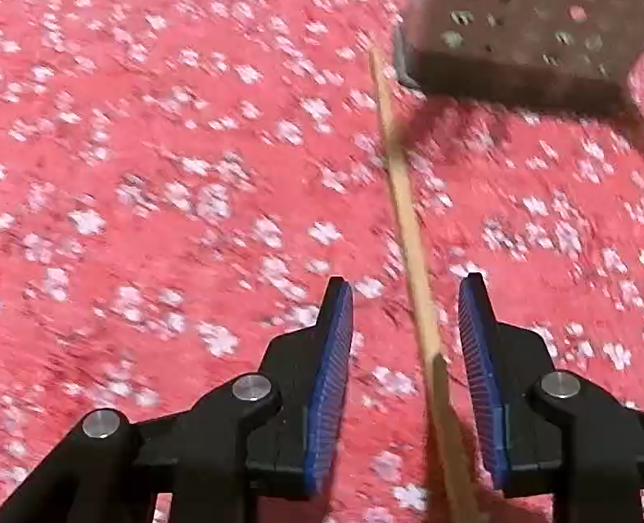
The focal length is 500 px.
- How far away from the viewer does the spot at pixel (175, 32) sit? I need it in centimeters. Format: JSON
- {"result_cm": 24.4}
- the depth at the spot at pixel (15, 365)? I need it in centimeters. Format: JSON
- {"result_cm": 14.9}
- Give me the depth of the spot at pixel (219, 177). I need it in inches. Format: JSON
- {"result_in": 7.8}
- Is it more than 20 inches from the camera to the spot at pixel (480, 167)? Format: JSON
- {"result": false}
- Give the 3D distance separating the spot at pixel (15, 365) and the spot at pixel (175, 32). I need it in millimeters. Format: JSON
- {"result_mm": 186}
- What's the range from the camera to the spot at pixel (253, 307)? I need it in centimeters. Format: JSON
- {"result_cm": 17.3}
